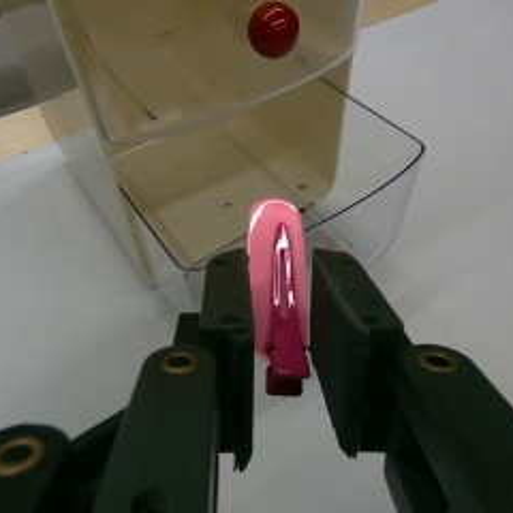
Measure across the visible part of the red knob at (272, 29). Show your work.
Actual size ≈ 1.6 cm
Edge pixels: (249, 29), (298, 29)
Size in pixels = 298 - 249 = 49 px
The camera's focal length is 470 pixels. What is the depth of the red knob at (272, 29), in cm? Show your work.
Depth = focal length · actual size / size in pixels = 470 · 1.6 / 49 = 15.3 cm
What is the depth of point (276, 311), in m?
0.100
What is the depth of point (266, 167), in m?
0.295
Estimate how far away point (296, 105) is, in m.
0.268
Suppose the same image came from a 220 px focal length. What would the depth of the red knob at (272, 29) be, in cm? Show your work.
Depth = focal length · actual size / size in pixels = 220 · 1.6 / 49 = 7.2 cm
